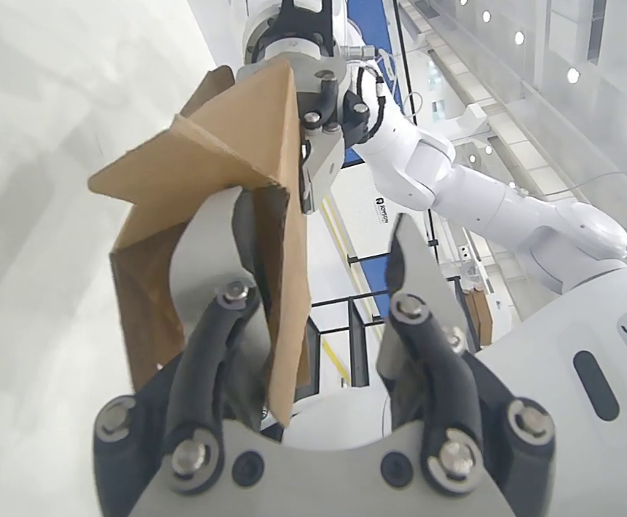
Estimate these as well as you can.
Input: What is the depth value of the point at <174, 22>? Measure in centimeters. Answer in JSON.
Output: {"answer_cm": 44.8}
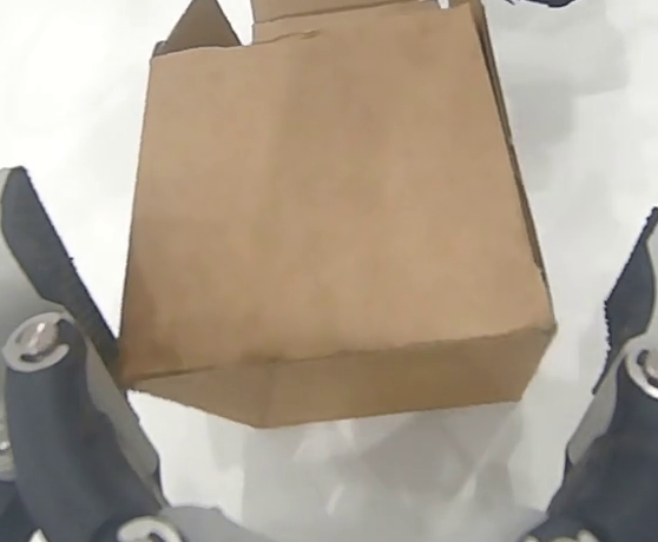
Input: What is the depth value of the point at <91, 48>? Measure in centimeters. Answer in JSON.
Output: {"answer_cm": 26.0}
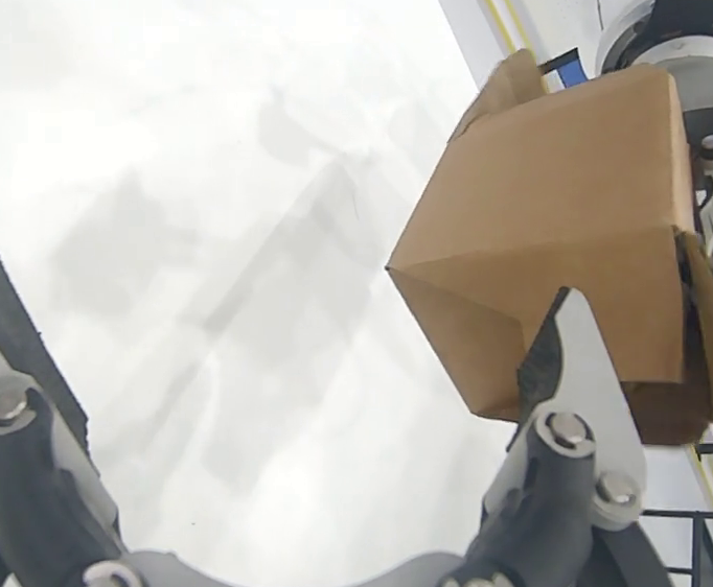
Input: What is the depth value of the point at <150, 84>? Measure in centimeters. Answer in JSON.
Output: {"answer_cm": 25.4}
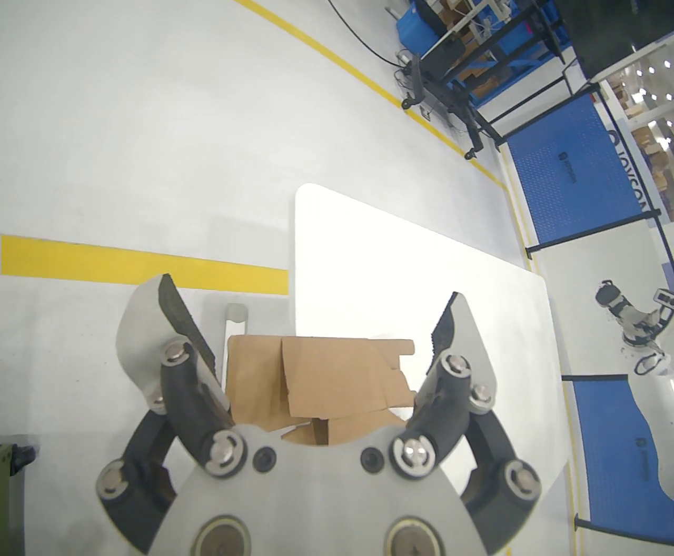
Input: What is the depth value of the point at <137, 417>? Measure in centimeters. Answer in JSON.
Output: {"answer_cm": 59.9}
